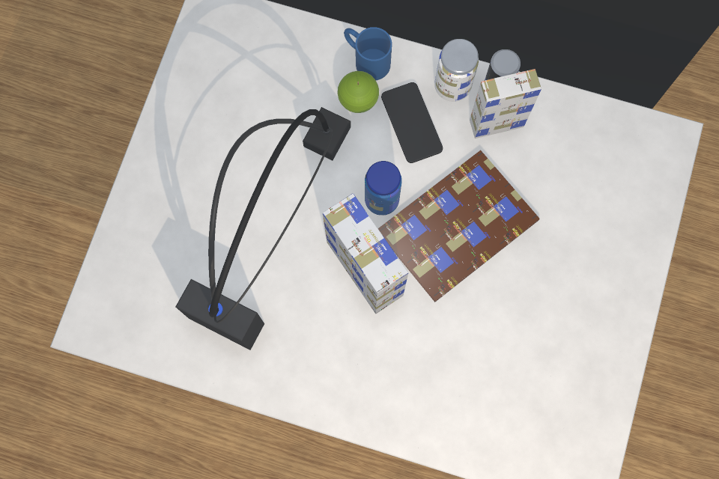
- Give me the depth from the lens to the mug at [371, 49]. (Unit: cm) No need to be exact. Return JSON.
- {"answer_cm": 182}
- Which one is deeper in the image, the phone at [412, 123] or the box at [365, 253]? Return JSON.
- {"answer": "phone"}
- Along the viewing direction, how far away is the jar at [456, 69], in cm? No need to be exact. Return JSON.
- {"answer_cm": 167}
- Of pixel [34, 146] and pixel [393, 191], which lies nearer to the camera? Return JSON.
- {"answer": "pixel [393, 191]"}
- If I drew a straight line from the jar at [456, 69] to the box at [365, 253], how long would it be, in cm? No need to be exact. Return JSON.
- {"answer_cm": 39}
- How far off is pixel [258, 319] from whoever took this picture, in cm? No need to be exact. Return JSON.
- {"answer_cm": 163}
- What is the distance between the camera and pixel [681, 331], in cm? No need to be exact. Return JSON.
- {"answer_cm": 236}
